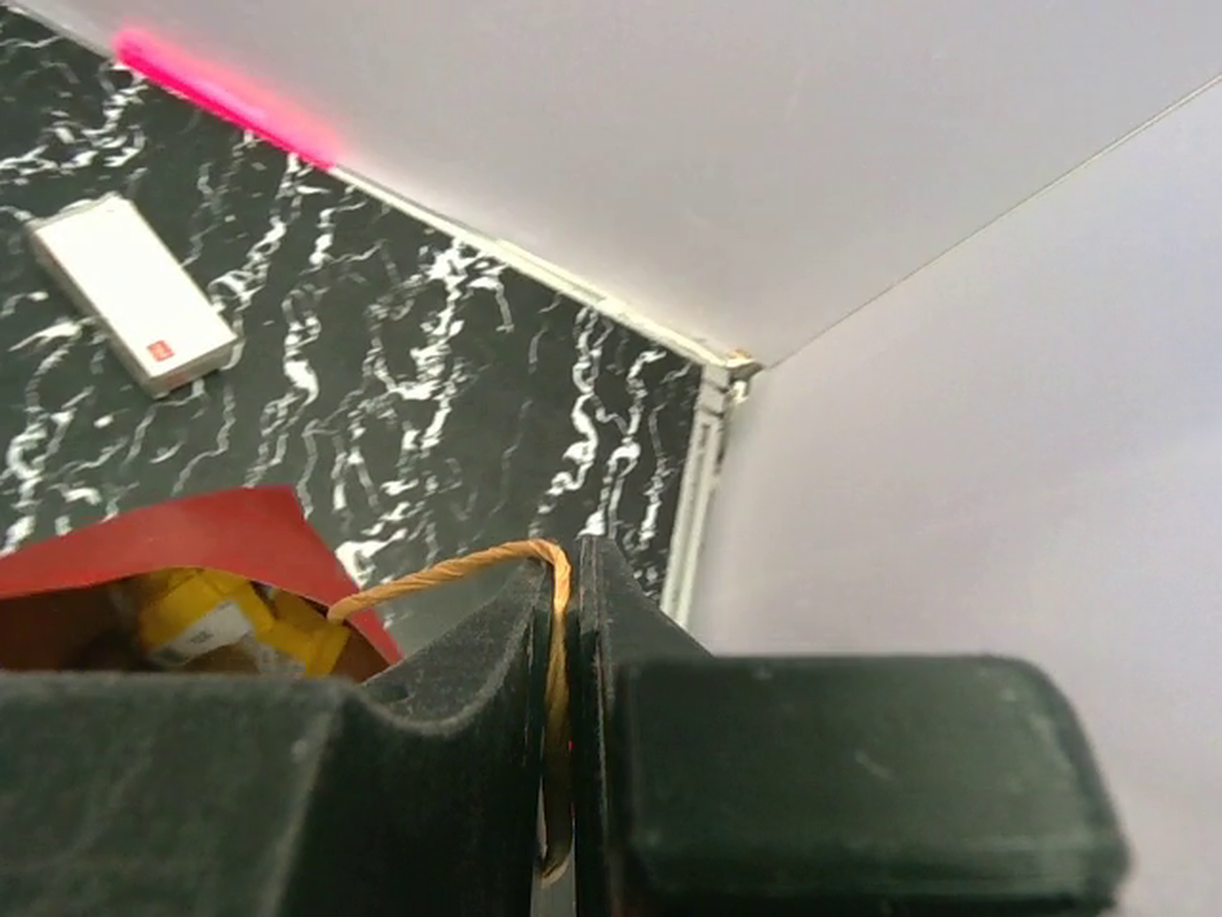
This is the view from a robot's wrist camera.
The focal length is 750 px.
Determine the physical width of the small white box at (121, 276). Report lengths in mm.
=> 59 millimeters
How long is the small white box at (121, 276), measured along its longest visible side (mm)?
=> 123 millimeters
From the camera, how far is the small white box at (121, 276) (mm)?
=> 452 millimeters
